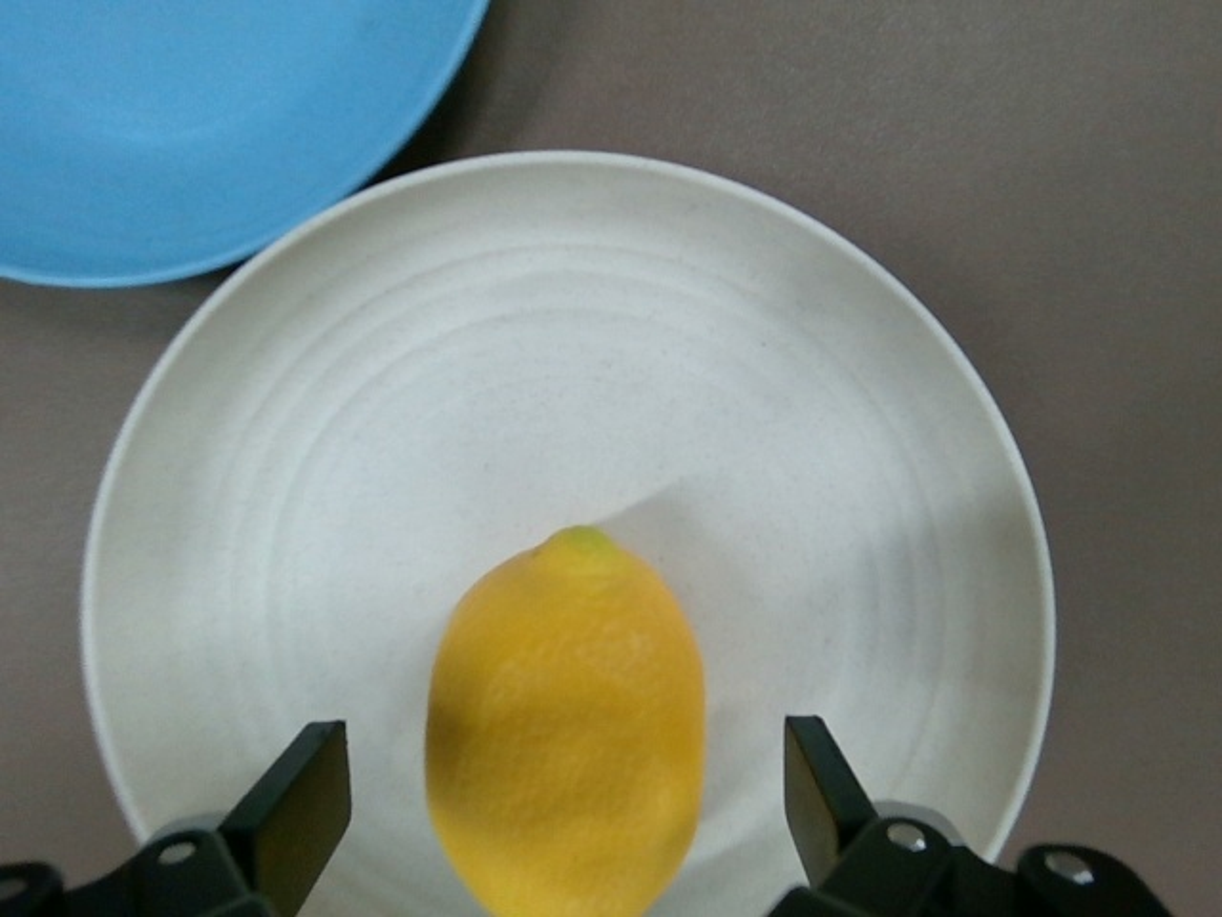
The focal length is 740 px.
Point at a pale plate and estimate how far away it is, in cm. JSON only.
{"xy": [499, 352], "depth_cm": 18.4}
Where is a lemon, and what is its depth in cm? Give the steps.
Position in the image: (566, 692)
Edges: (428, 722), (703, 722)
Size in the image = 703 - 428 = 275 px
Real size ≈ 6.0 cm
Distance = focal length · real size / size in the image = 740 · 6.0 / 275 = 16.1 cm
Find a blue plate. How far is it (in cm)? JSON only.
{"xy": [176, 132], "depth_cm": 17.8}
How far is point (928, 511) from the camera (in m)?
0.176
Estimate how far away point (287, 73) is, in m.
0.175
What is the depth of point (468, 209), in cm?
15.8
